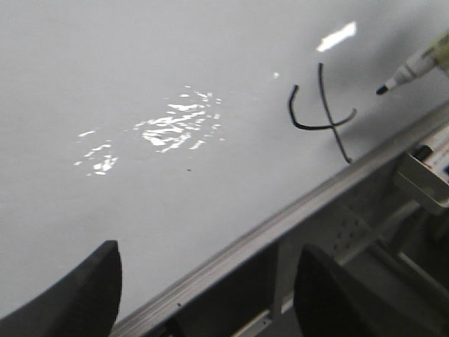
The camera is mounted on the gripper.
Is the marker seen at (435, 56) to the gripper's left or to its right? Right
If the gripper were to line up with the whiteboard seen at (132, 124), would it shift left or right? Left
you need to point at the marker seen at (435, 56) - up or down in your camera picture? Up
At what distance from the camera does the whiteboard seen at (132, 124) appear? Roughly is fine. 25 cm
